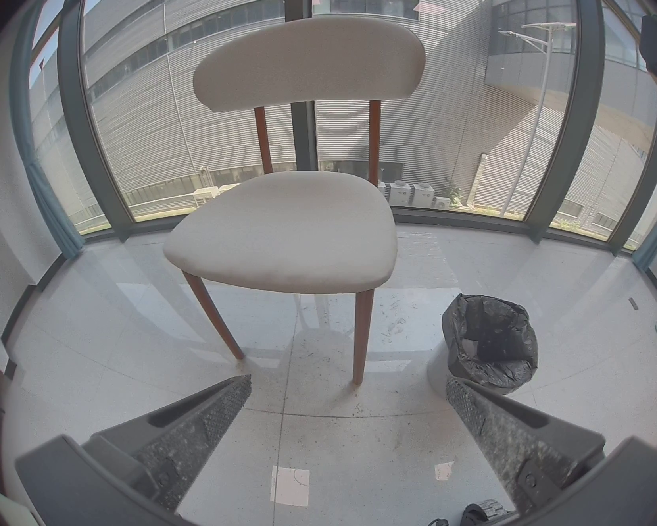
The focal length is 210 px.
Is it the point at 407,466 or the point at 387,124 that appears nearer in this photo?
the point at 407,466

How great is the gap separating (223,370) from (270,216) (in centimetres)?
51.0

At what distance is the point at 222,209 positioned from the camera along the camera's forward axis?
366 mm

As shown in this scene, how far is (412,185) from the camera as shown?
104.4 cm

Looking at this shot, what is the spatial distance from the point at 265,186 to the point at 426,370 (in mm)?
664

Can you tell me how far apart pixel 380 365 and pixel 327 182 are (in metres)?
0.521

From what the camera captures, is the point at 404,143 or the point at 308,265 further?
the point at 404,143

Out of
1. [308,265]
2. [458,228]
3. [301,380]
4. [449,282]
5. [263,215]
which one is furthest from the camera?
[458,228]

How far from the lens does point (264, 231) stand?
0.988ft

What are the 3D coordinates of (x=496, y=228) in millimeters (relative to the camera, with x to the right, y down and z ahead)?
(1084, -247, 1090)

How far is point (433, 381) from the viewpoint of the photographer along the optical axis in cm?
47.9

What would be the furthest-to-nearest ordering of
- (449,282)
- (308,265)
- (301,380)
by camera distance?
1. (449,282)
2. (301,380)
3. (308,265)

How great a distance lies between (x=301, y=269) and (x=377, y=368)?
47.3 cm

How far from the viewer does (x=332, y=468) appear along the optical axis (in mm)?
355

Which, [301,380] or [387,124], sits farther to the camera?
[387,124]

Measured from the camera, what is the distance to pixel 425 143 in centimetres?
88.9

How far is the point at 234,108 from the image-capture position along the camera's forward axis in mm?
407

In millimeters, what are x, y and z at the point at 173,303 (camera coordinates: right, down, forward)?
(-658, 158, 749)

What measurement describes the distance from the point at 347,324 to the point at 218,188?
1.021 m

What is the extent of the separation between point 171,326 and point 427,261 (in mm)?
1127

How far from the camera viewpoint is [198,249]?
0.276m

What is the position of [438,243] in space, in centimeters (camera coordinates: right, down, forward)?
(59.1, -11.4, 102.2)

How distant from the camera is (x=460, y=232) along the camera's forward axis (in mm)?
1103
